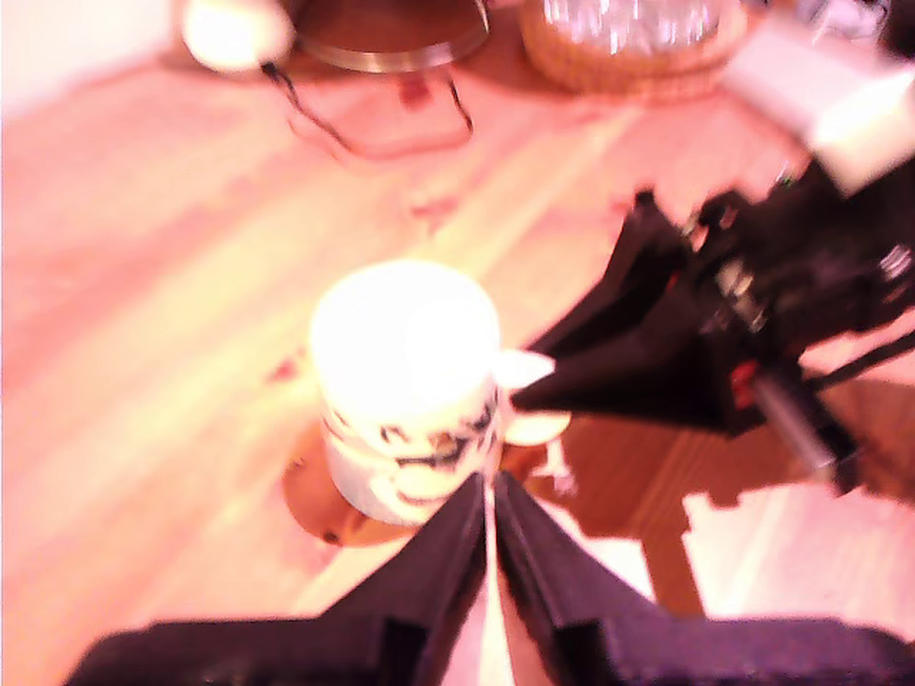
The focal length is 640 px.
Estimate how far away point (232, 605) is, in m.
0.264
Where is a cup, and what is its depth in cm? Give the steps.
Location: (405, 339)
Edge pixels: (322, 405), (493, 378)
Apparent span = √((493 − 322)² + (405 − 378)²) = 173 px
True span ≈ 6.5 cm
Distance from the camera = focal length × true span ÷ apparent span = 640 × 6.5 ÷ 173 = 24.0 cm
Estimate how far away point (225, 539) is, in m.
0.280
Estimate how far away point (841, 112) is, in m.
0.188
